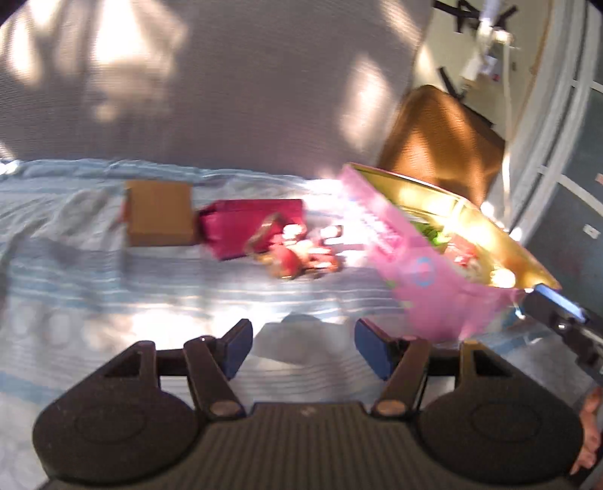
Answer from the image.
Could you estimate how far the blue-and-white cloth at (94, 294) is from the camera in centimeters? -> roughly 16.4 centimetres
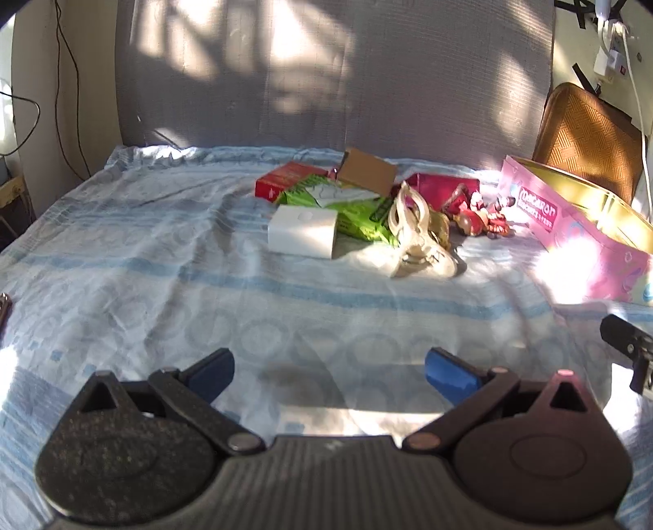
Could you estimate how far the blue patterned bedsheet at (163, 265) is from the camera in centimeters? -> roughly 22.3 centimetres
